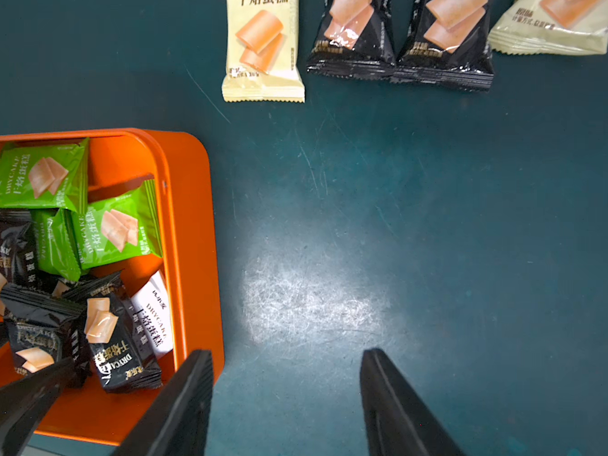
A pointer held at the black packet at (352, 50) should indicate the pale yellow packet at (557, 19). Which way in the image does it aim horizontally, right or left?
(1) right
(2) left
(1)
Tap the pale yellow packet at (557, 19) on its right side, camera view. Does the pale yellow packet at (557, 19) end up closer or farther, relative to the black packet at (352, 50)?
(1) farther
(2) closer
(2)
